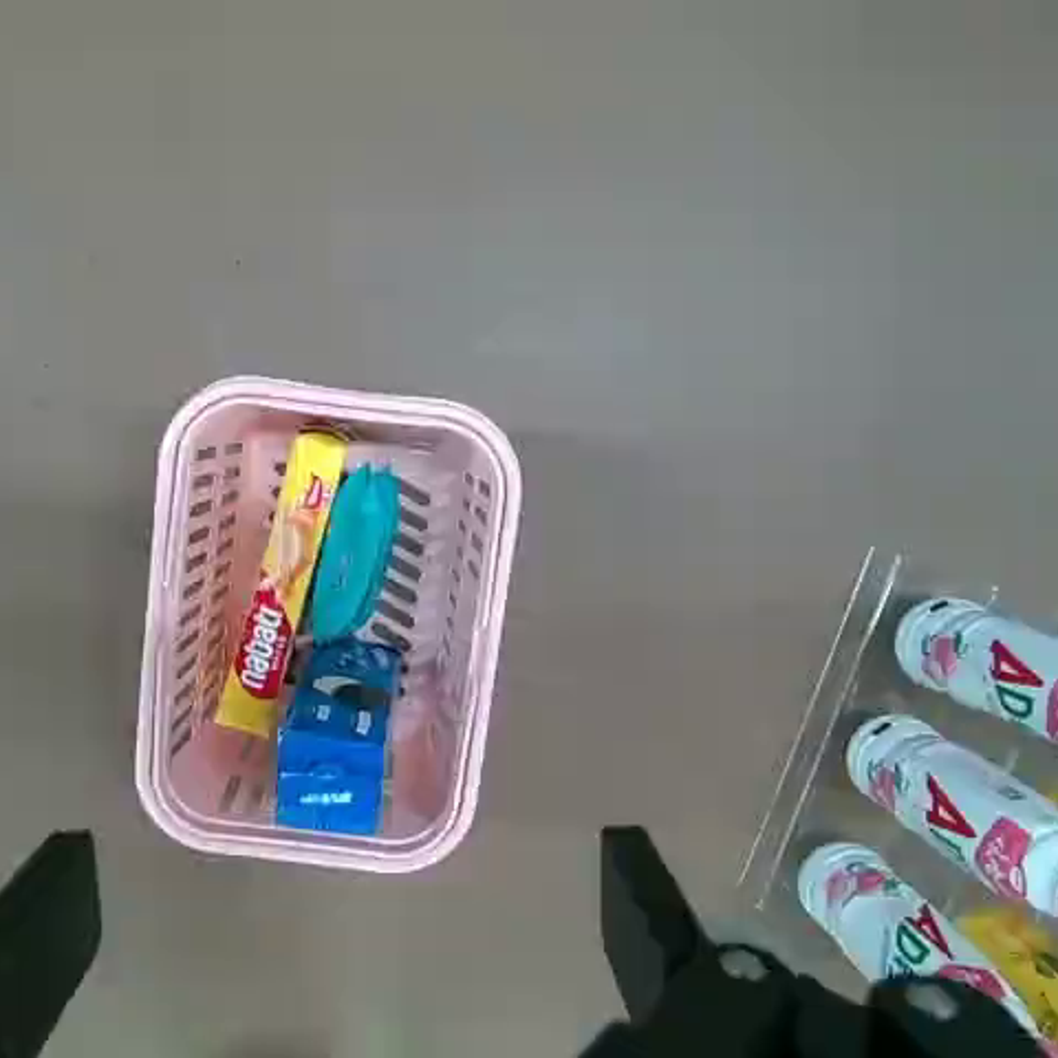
(1) In this photo, would you say the pale pink slotted plastic basket near (203, 772) is down or up from the yellow packet near (316, 461)?
Solution: down
(2) In this gripper camera view, is the pale pink slotted plastic basket near (203, 772) too wide to fit between fingers that open to 10 in? Yes or no?
Solution: no
(3) If we moved the yellow packet near (316, 461) instead of the camera, which way sideways would it need to go to be horizontally centred in the photo?
Solution: right
